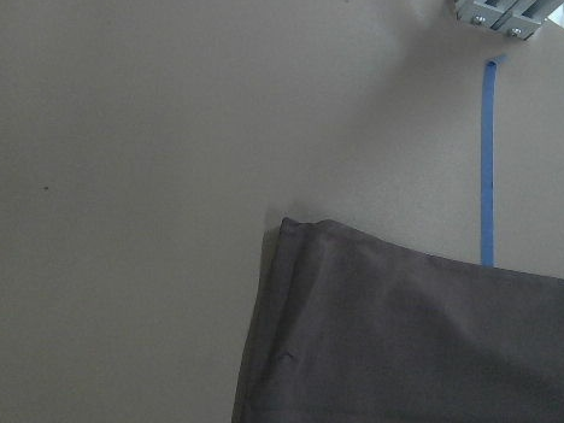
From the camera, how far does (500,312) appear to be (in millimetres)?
369

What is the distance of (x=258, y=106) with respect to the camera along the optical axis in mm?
370

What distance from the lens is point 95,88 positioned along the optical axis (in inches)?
13.55

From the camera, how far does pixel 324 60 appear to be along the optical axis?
0.395 m

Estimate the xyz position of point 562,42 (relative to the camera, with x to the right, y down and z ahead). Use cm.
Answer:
(23.5, -14.2, 46.1)

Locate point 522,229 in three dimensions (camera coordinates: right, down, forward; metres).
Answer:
(0.170, 0.013, 0.395)

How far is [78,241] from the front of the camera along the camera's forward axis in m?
0.316

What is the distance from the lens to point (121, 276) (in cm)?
31.6

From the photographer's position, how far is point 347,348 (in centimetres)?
33.6

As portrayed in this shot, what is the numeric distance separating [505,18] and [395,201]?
0.178 m

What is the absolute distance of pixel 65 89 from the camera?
33.9cm

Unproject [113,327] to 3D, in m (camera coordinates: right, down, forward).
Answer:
(-0.091, 0.062, 0.307)

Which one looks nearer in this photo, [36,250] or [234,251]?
[36,250]

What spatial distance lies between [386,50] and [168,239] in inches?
8.44

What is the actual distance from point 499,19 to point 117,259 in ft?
1.095

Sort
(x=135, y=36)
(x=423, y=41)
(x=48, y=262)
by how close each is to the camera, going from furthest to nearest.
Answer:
(x=423, y=41)
(x=135, y=36)
(x=48, y=262)

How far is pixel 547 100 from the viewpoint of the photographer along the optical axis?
0.437 meters

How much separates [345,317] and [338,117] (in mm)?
135

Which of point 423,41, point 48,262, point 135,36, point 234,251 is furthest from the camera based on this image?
point 423,41

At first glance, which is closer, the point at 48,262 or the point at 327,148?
the point at 48,262

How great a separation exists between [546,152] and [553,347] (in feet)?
0.476

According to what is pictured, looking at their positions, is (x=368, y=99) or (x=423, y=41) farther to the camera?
(x=423, y=41)

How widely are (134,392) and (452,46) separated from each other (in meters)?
0.332
